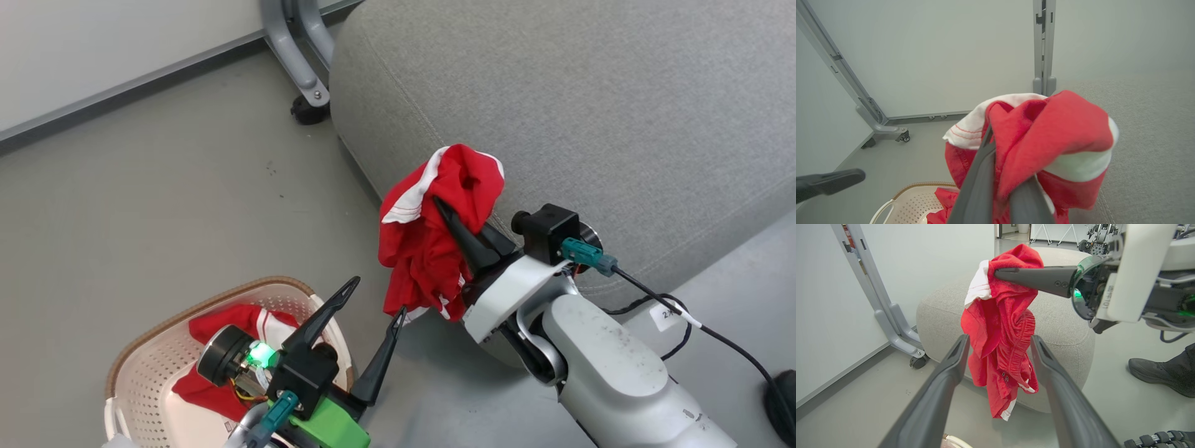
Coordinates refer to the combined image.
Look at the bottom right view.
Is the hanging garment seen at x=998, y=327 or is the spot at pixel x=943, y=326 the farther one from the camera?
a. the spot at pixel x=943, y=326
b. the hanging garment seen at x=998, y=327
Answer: a
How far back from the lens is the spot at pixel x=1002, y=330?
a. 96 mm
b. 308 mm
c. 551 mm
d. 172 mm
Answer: d
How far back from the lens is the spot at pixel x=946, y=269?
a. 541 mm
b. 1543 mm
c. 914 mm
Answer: c
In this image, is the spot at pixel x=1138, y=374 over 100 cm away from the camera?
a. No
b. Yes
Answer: a
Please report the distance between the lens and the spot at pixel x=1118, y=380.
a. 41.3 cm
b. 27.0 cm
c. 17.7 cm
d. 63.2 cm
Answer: d
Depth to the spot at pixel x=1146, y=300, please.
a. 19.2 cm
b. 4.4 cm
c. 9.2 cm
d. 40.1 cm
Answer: c
